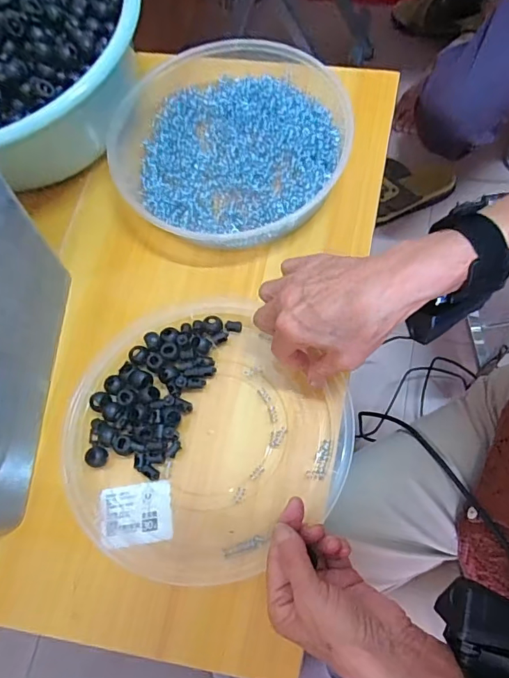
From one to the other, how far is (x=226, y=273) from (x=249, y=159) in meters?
0.120

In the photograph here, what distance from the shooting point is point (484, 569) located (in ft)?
1.040

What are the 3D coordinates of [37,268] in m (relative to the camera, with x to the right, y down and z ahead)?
(-0.175, -0.051, 0.427)

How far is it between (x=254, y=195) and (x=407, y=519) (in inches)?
13.32

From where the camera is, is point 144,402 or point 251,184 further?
point 251,184

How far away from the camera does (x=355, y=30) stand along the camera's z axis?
1199 mm

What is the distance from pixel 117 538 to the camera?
36.4 centimetres

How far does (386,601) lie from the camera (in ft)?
0.849

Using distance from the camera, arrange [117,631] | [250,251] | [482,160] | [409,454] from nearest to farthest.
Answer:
[117,631], [409,454], [250,251], [482,160]

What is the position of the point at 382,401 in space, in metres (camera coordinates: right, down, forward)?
(0.261, 0.131, 0.877)

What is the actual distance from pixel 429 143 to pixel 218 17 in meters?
0.943

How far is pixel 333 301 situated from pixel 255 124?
0.908ft

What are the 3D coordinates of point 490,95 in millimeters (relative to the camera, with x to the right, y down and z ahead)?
(397, -396, 783)

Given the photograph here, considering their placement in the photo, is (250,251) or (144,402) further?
(250,251)

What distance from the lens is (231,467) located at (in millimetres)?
371

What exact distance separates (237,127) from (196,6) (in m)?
1.144

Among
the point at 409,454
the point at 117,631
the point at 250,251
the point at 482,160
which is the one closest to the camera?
the point at 117,631

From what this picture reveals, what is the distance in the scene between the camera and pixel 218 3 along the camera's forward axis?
1.435 metres

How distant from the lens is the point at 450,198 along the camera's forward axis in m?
1.017

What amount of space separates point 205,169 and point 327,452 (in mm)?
309

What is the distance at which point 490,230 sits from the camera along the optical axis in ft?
0.947

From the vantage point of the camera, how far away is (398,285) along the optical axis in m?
0.288
